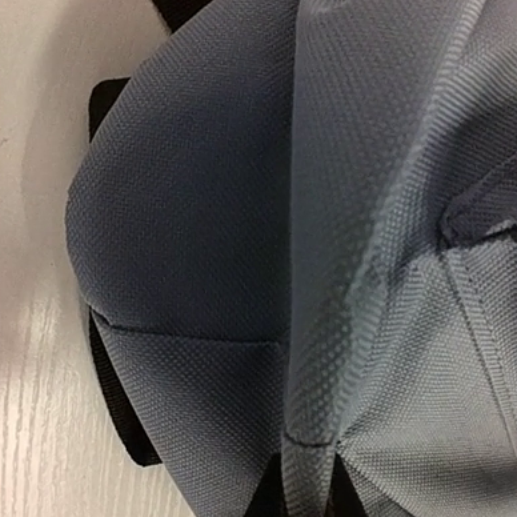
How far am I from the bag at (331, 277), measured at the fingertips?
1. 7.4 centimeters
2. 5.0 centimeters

2

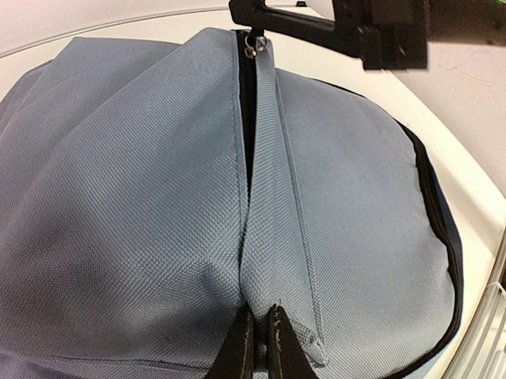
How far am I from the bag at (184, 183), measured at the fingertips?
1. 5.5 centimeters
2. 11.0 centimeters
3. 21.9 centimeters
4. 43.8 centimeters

1

